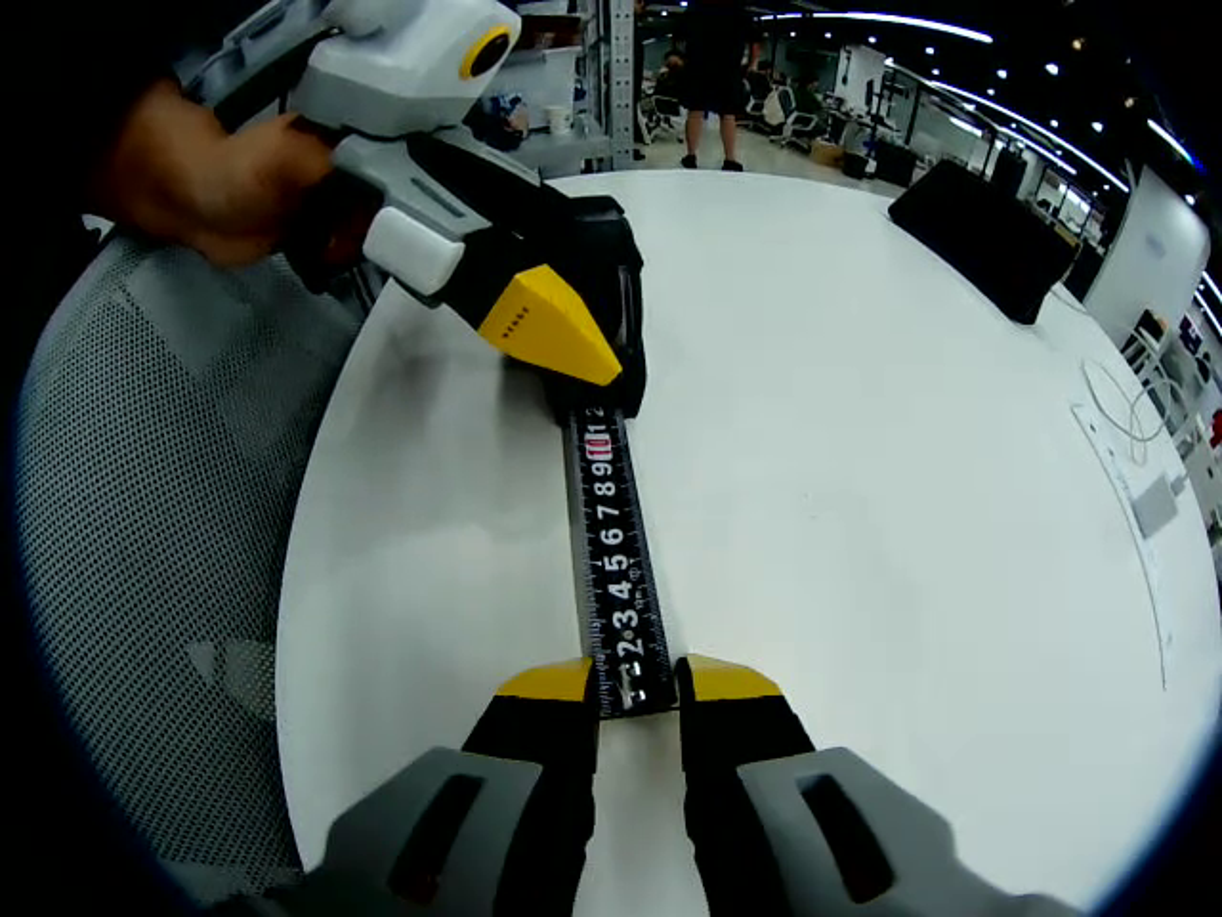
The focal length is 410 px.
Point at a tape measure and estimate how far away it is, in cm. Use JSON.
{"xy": [617, 593], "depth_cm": 12.3}
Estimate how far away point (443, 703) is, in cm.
11.5
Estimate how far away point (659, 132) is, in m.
3.201
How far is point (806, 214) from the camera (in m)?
0.336
